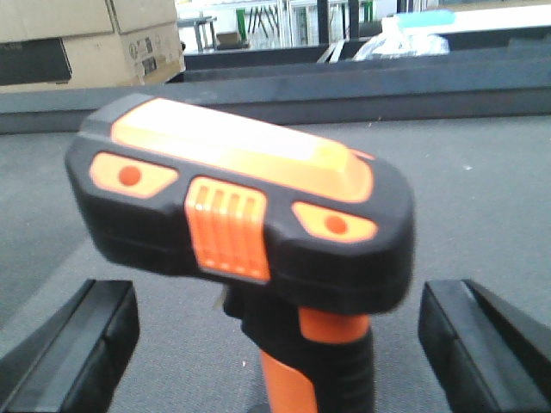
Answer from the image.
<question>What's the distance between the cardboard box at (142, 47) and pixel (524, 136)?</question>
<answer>~64.7 cm</answer>
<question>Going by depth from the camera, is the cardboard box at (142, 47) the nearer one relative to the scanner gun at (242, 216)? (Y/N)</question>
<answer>N</answer>
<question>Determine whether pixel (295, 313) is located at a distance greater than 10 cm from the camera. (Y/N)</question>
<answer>Y</answer>
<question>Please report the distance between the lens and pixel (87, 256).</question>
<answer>~41.2 cm</answer>
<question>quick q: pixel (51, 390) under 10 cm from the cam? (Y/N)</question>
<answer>Y</answer>
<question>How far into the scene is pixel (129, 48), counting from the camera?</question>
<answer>~75.7 cm</answer>
